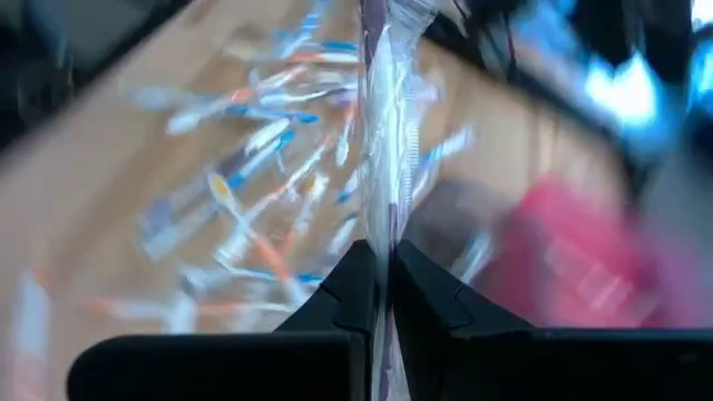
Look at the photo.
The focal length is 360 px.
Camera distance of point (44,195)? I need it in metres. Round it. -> 0.29 m
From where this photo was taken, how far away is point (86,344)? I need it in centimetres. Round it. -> 25 cm
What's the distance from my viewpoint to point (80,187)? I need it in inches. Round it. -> 12 in
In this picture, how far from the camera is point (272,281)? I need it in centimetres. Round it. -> 31 cm
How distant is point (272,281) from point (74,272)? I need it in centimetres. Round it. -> 15 cm
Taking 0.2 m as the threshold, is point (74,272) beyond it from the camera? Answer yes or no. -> yes
